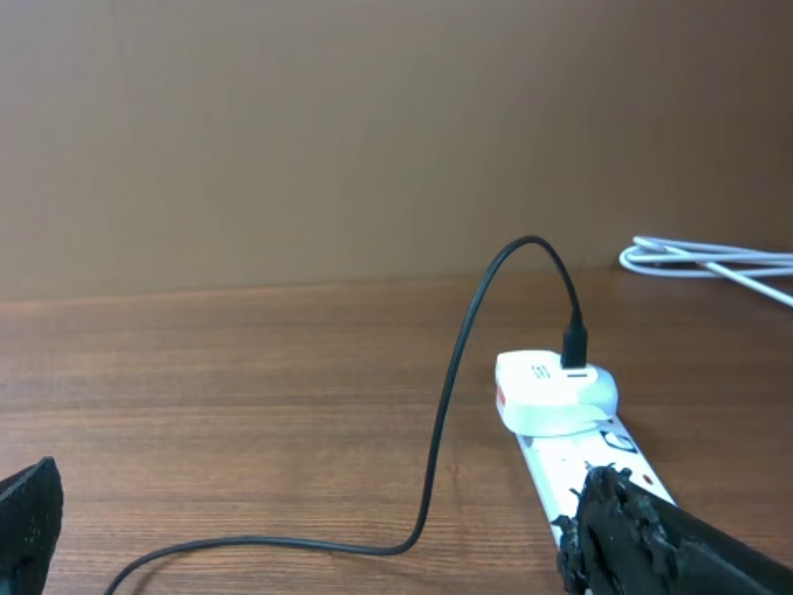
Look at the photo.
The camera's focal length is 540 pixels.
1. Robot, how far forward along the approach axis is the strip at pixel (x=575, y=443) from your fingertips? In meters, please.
0.185 m.
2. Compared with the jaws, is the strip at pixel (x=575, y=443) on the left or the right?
Right.
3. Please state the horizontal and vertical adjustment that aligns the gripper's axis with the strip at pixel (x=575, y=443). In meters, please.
Right by 0.153 m; down by 0.144 m.
